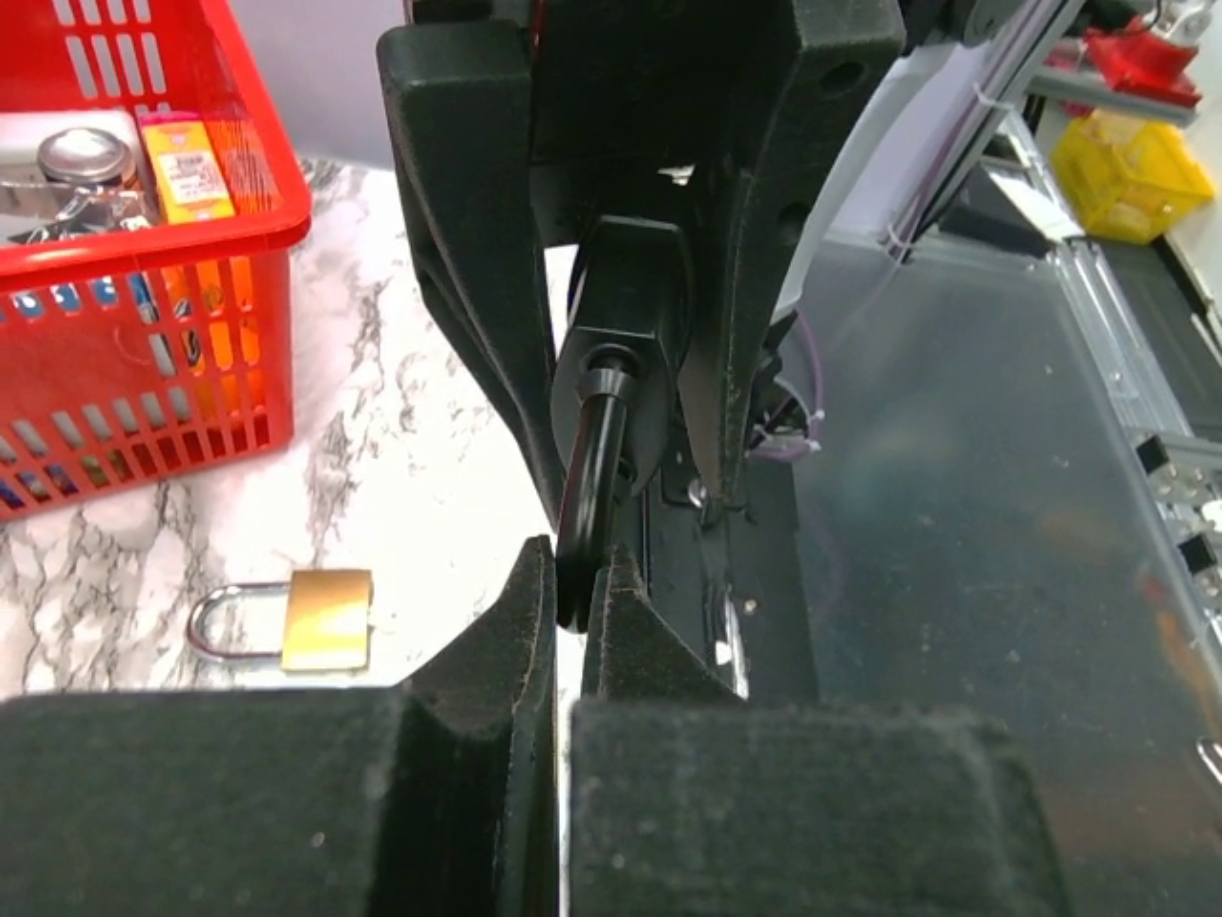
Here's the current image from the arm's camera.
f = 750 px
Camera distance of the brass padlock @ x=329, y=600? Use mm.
Approx. 480 mm.

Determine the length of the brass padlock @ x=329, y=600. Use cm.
Approx. 10.9 cm.

